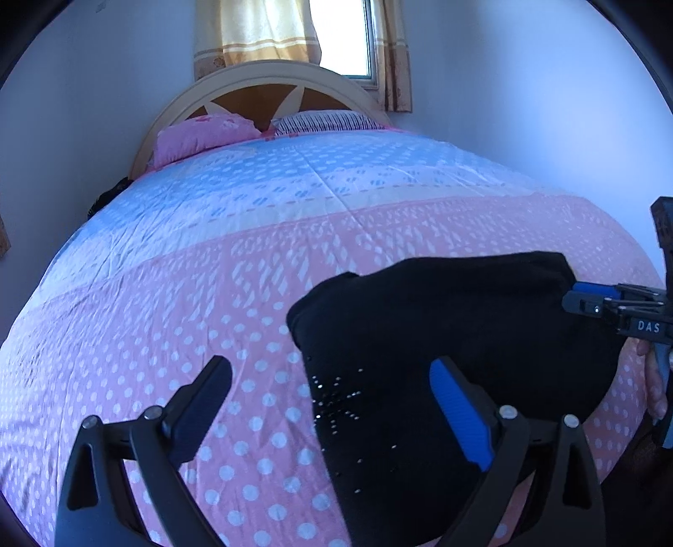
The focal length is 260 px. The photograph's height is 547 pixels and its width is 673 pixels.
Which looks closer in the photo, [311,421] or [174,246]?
[311,421]

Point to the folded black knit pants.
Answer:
[442, 337]

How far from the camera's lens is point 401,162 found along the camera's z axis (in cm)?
61.6

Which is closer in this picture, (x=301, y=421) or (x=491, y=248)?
(x=301, y=421)

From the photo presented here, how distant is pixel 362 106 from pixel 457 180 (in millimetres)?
1444

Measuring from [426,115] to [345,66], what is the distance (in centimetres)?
76.2

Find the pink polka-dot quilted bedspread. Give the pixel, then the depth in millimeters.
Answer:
[168,316], 230 millimeters

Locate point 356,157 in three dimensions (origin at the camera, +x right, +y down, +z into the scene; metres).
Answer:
(0.081, -0.368, 0.665)

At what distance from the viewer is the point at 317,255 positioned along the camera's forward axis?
293mm

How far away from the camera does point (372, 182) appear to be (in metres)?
0.481

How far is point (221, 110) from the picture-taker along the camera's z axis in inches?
49.95

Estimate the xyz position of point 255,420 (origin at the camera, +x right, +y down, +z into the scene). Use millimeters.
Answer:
(-49, 89, 151)

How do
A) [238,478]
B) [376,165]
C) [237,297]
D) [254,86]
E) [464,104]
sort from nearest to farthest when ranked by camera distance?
[238,478] → [237,297] → [376,165] → [254,86] → [464,104]

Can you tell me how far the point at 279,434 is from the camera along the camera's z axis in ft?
0.472

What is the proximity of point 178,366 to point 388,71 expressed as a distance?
6.814 ft

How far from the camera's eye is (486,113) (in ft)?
4.300

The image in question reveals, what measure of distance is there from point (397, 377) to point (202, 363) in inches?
5.98

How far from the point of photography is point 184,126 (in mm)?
1009

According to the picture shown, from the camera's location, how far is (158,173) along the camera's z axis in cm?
91.0
